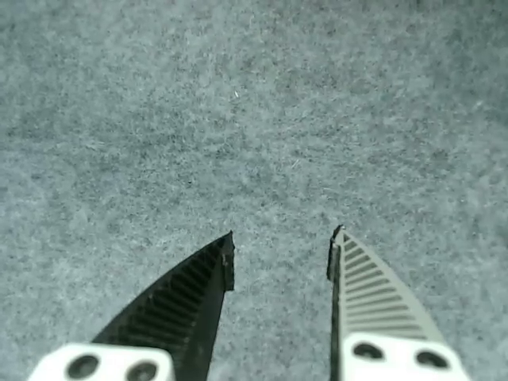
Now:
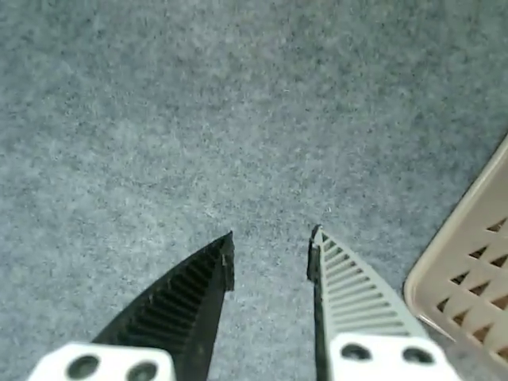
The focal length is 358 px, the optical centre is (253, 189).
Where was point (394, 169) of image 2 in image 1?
[302, 16]
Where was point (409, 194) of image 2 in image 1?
[332, 41]
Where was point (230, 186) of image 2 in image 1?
[104, 102]
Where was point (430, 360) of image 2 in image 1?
on the gripper
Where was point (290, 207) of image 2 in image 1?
[187, 106]
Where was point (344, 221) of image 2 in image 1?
[259, 102]
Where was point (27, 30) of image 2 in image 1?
out of view
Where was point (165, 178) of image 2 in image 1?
[23, 118]
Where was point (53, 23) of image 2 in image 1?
out of view
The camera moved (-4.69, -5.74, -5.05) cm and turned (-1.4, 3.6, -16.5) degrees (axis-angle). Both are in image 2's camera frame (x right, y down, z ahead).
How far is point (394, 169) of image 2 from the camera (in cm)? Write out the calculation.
Match in image 1: (302, 16)
Lens distortion: small
Corrected for the turn = (302, 16) rotated by (1.4, -3.6, 16.5) degrees = (328, 25)
Shift in y = 25 - 169 = -144 px
Pixels from centre = 25 - 189 = -164 px
Depth = (focal length · move down - pixels from centre · move ahead) / shift = (358 · (-5.74) - (-164) · (-5.05)) / (-144) = (-2054.92 - 828.2) / (-144) = -2883.12 / (-144) = 20.0 cm
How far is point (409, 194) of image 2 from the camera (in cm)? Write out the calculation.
Match in image 1: (332, 41)
Lens distortion: small
Corrected for the turn = (332, 41) rotated by (1.4, -3.6, 16.5) degrees = (349, 58)
Shift in y = 58 - 194 = -136 px
Pixels from centre = 58 - 189 = -131 px
Depth = (focal length · move down - pixels from centre · move ahead) / shift = (358 · (-5.74) - (-131) · (-5.05)) / (-136) = (-2054.92 - 661.55) / (-136) = -2716.47 / (-136) = 20.0 cm
